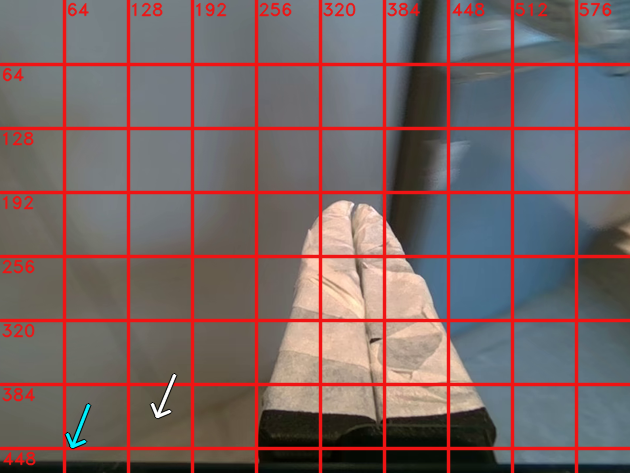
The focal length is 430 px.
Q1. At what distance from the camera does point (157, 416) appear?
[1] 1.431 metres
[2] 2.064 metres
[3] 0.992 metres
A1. 3

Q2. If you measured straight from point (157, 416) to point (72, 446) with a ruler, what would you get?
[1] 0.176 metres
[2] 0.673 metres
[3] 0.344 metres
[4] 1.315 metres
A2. 1

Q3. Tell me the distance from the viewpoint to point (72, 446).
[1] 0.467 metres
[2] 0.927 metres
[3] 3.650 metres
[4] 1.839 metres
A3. 2

